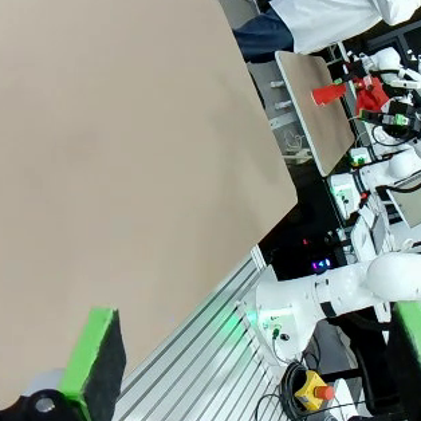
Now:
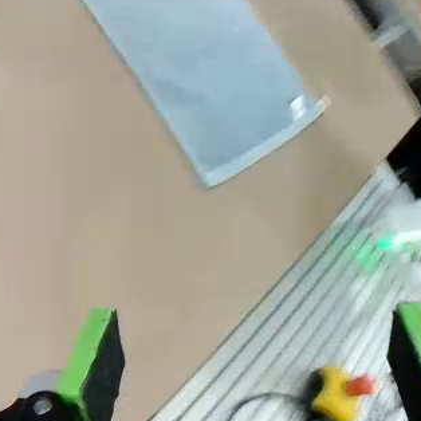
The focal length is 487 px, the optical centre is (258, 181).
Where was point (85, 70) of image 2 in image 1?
[26, 80]
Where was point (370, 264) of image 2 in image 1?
[236, 335]
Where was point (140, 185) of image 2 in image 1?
[58, 210]
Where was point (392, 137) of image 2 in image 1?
[274, 216]
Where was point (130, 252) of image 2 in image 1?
[42, 277]
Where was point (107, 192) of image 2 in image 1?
[28, 209]
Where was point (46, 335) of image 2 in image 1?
out of view
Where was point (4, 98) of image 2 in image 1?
out of view
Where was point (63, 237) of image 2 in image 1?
out of view
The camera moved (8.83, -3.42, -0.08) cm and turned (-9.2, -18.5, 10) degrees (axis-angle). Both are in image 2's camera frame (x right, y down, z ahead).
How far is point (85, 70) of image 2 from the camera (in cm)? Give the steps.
Match in image 1: (26, 80)
Lens distortion: too large to triangulate
Depth: about 54.4 cm
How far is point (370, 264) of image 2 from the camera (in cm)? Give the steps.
Match in image 1: (236, 335)
Lens distortion: too large to triangulate
Depth: about 101.6 cm
